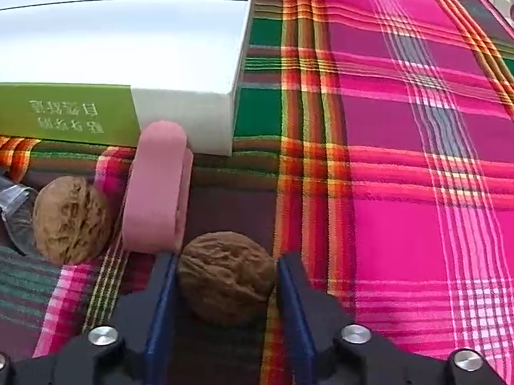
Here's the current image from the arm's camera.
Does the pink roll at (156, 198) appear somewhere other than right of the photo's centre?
yes

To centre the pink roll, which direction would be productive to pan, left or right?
left

